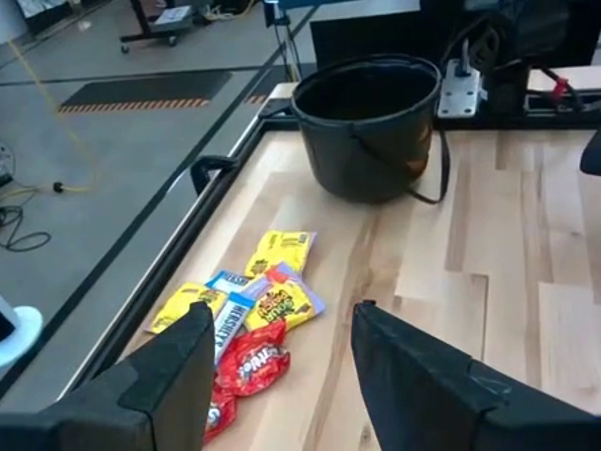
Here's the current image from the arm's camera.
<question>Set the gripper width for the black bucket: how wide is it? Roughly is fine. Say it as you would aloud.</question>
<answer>One hundred sixty-two millimetres.</answer>
